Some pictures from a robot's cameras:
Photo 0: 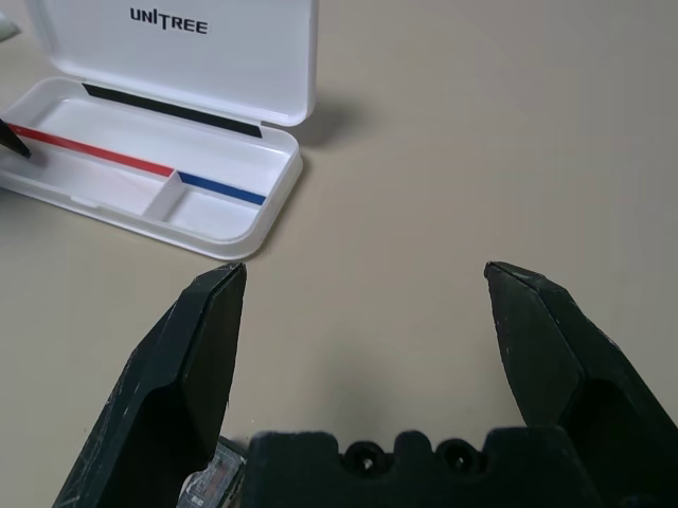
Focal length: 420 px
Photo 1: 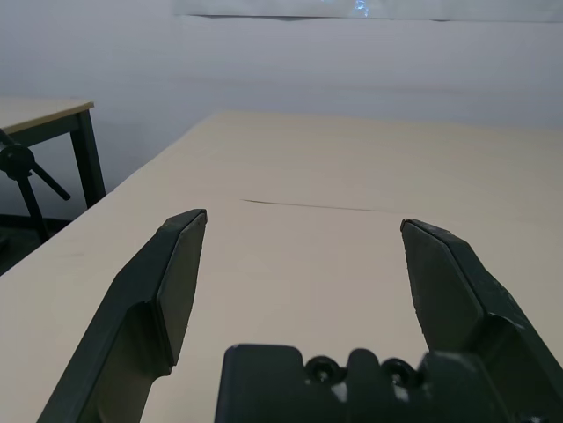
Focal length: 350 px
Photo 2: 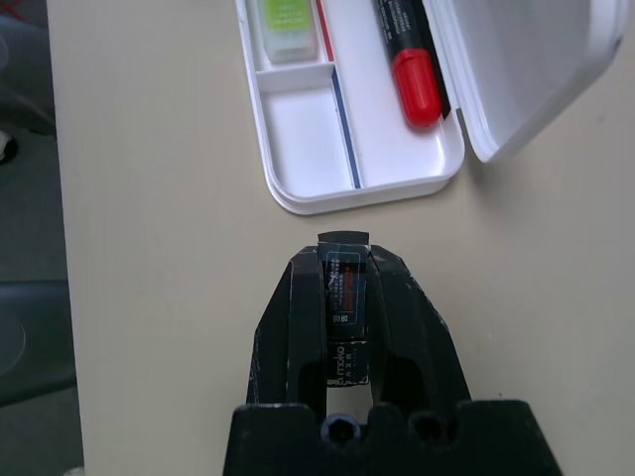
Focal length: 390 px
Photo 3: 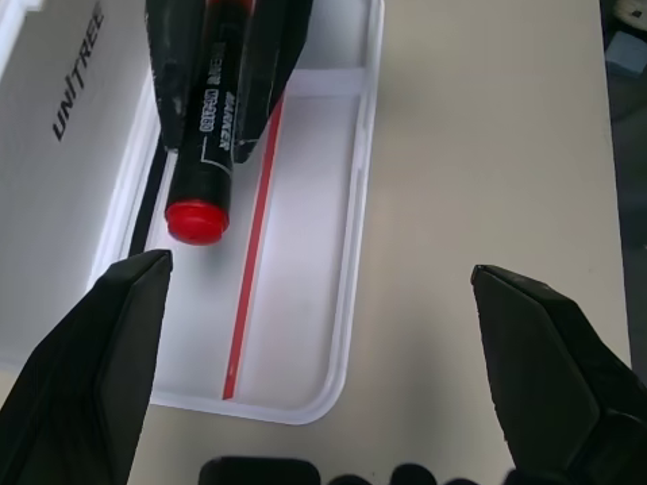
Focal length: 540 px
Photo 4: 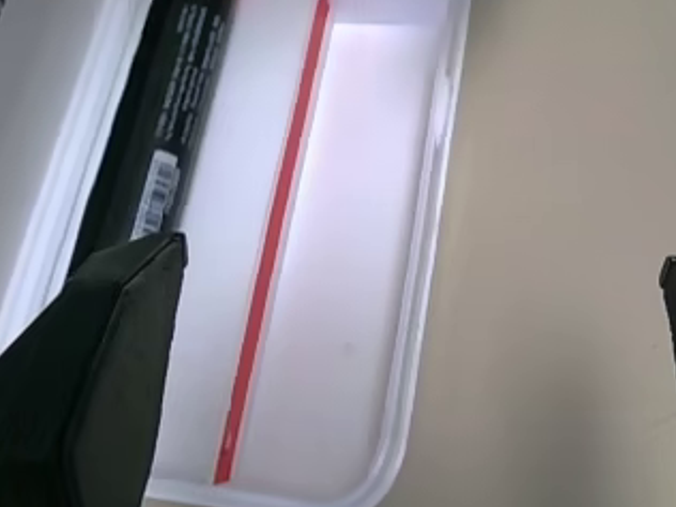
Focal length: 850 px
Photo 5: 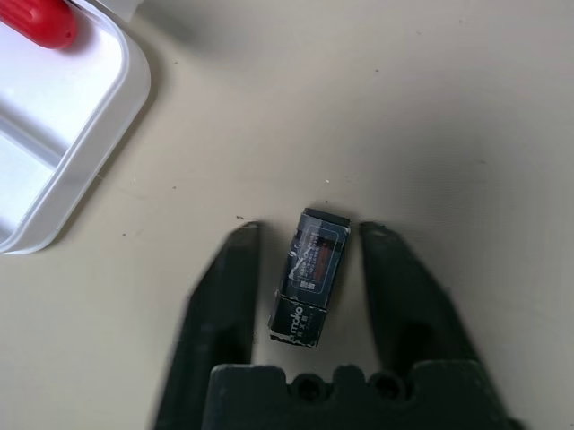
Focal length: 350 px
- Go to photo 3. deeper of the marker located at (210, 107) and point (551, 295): The marker located at (210, 107)
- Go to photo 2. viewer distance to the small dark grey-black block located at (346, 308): 10.8 cm
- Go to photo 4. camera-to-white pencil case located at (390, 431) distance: 18.7 cm
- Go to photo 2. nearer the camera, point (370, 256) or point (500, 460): Point (500, 460)
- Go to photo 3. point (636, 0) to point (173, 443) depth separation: 92.6 cm
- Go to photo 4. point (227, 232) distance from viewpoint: 21.4 cm
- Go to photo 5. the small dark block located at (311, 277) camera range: 11.0 cm
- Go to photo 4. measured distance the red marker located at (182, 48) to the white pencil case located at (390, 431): 11.4 cm
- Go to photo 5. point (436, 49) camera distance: 11.8 cm
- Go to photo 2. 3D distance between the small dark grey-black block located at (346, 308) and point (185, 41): 15.5 cm
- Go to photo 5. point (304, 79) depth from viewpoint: 12.0 cm
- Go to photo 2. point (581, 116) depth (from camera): 19.0 cm
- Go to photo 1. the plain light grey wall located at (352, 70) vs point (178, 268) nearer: Point (178, 268)
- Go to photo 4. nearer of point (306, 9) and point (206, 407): Point (206, 407)
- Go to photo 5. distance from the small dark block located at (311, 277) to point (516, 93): 9.2 cm
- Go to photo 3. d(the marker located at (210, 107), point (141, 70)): 7.3 cm
